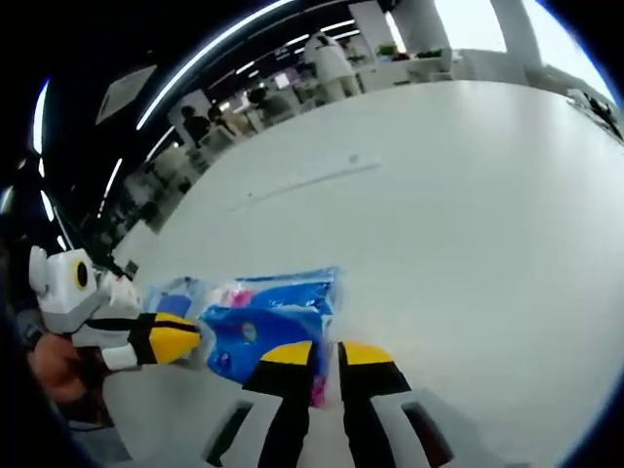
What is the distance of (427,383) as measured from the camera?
94 mm

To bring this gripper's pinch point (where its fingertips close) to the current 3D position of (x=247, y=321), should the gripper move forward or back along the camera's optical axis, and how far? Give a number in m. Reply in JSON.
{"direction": "forward", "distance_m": 0.028}

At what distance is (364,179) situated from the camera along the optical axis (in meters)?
0.252

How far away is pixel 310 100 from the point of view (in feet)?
7.325

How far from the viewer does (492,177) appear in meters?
0.166

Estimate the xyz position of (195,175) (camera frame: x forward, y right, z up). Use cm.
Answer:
(316.6, -234.2, 126.2)

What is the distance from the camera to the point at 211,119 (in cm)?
193.1

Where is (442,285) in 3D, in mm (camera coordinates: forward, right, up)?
(132, 89, -31)

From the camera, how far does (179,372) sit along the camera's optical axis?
0.166 metres

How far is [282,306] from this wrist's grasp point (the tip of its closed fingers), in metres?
0.047

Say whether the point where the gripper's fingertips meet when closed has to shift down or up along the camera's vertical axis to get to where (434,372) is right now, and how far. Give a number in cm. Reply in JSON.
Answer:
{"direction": "down", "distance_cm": 2.6}

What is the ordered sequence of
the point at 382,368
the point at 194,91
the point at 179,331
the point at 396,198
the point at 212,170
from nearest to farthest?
the point at 382,368 < the point at 179,331 < the point at 396,198 < the point at 212,170 < the point at 194,91

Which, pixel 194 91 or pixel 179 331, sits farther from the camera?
pixel 194 91

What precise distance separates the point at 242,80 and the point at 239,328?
3600mm

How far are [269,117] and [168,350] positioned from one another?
267.1 cm

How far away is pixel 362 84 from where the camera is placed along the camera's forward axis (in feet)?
6.917

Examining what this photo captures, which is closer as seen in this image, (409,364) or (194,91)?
(409,364)

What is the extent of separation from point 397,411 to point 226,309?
15.8 centimetres

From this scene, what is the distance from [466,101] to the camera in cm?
32.1

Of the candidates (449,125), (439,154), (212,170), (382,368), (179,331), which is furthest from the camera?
(212,170)

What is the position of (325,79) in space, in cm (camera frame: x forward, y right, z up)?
(181.3, 3.9, 186.7)

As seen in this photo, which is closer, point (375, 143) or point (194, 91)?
point (375, 143)

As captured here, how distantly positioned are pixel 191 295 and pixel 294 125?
643 millimetres

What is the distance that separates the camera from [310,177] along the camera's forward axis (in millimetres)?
312

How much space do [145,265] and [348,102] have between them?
86.0 cm

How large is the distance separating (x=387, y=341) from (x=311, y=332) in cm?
5.2

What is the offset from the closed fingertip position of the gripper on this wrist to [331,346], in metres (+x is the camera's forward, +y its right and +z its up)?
(0.010, -0.004, -0.020)
